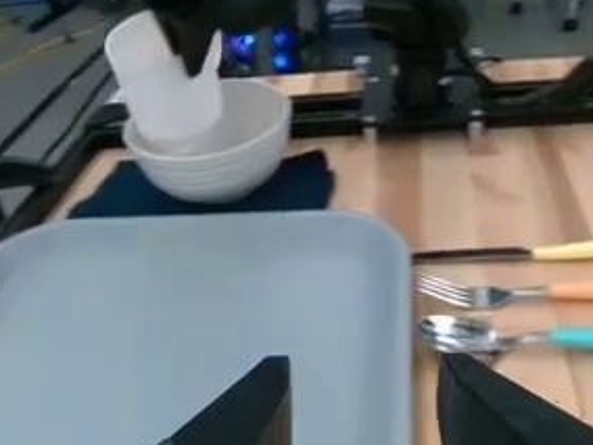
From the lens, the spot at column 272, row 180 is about 63.9 cm away.
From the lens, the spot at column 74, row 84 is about 342.9 cm away.
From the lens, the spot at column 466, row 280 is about 49.7 cm away.
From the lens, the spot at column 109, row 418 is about 42.3 cm away.
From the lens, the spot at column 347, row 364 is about 43.8 cm away.
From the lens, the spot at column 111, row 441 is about 40.7 cm away.
